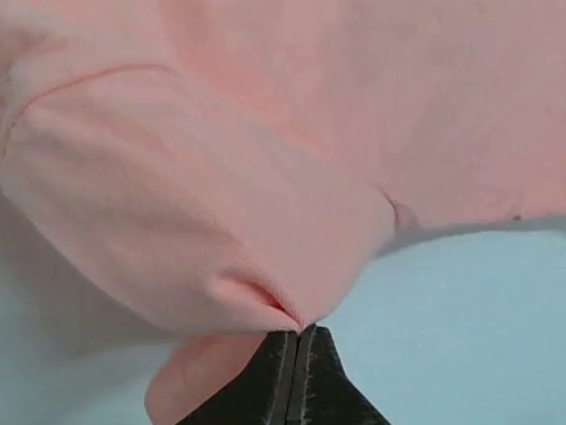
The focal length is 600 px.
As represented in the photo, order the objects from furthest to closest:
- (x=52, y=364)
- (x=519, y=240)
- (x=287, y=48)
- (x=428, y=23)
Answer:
(x=519, y=240) → (x=428, y=23) → (x=287, y=48) → (x=52, y=364)

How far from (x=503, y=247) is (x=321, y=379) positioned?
37.1 cm

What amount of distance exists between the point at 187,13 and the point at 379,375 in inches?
9.15

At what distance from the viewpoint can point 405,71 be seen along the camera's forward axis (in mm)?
349

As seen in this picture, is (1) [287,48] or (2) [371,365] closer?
(1) [287,48]

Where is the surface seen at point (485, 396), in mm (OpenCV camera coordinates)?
(148, 134, 421)

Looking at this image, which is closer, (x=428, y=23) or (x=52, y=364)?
(x=52, y=364)

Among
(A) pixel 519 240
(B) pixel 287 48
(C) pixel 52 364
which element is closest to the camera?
(C) pixel 52 364

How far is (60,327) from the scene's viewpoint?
0.880 ft

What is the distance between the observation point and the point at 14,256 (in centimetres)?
26.0

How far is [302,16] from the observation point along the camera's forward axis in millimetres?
316

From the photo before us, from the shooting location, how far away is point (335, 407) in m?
0.09

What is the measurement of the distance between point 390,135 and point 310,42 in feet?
0.22

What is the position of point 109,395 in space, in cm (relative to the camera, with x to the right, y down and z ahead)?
(-8.0, 8.5, 27.8)

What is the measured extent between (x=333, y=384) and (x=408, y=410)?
306 millimetres

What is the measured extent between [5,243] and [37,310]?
0.03 metres

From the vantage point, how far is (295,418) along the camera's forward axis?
86 millimetres

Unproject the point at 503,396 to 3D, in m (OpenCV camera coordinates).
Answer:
(0.167, 0.139, 0.433)

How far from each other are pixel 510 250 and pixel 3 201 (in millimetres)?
342

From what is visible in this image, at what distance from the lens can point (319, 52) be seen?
320 millimetres

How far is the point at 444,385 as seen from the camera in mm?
398

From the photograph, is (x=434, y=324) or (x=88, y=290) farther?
(x=434, y=324)

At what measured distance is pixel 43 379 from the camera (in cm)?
26.3
